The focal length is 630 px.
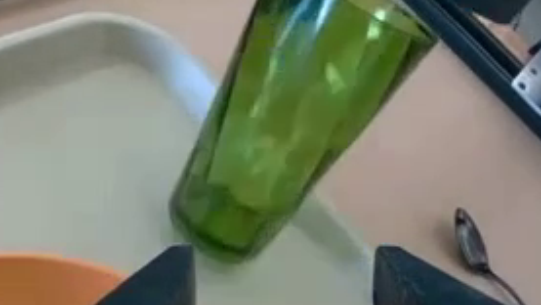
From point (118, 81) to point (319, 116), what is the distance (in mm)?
180

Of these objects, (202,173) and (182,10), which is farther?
(182,10)

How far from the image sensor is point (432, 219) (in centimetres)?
52.3

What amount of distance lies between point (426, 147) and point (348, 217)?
151mm

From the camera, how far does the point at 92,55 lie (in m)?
0.433

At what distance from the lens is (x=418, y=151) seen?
1.870ft

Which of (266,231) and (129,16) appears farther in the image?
(129,16)

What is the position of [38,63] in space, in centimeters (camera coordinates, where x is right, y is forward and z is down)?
(-15.1, 40.1, -5.8)

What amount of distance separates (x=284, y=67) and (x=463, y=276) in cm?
28.0

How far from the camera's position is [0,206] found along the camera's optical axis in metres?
0.334

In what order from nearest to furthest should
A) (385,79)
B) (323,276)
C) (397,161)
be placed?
1. (385,79)
2. (323,276)
3. (397,161)

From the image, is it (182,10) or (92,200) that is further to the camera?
(182,10)

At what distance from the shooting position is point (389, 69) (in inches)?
11.69

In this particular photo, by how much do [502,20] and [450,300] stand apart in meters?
0.248

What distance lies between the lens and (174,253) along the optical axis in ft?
0.329

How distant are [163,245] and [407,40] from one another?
7.24 inches

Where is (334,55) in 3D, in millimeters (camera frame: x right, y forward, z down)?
(29, 292, -44)

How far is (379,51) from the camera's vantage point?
28.9 cm

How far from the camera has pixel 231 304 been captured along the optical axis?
1.218ft

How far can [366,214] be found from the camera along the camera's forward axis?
483 millimetres

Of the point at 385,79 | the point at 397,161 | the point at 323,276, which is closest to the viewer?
the point at 385,79

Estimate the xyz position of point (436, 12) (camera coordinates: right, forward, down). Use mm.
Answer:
(191, 749, -162)

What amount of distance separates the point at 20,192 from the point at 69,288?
0.074 metres
